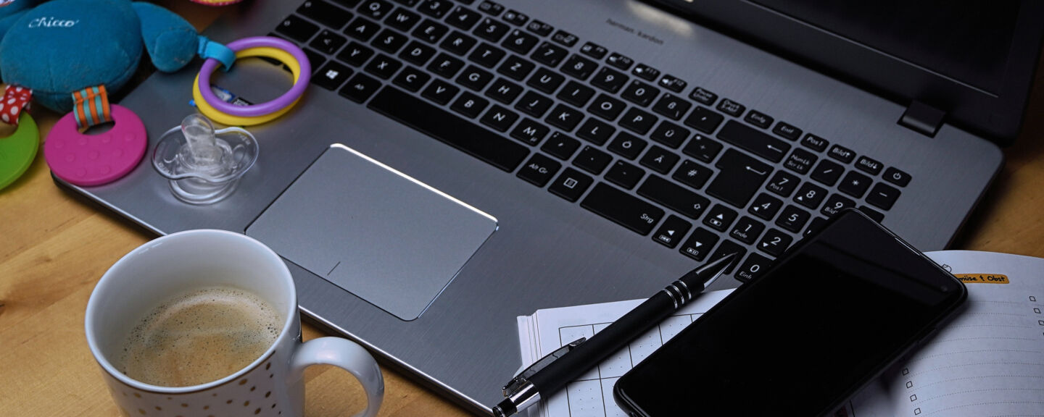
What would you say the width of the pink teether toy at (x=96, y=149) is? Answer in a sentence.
My estimate is 52 mm.
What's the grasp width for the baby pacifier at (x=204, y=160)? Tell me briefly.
Around 45 mm across.
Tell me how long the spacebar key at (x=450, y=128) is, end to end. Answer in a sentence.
I make the spacebar key at (x=450, y=128) about 82 mm.
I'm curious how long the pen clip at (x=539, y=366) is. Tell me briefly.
Roughly 43 mm.
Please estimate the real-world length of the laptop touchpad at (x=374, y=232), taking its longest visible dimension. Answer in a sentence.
That's around 100 mm.
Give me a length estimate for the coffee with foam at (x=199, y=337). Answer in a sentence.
I'd say 71 mm.
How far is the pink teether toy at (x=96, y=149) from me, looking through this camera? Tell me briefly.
Roughly 739 mm from the viewpoint.
